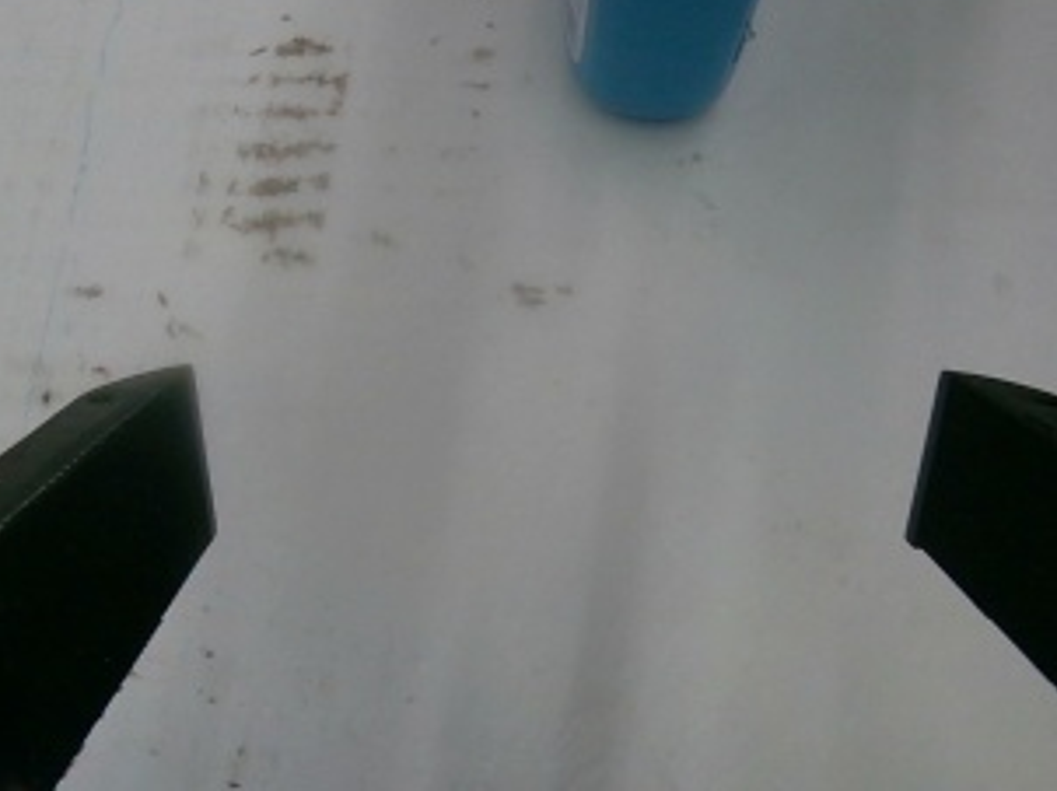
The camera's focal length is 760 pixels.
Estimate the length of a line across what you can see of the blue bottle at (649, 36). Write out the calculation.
Real span ≈ 4.4 cm
Endpoints: (568, 36), (743, 36)
Span in the image = 743 - 568 = 175 px
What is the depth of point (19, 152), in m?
0.230
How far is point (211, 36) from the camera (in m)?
0.232
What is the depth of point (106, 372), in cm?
21.3
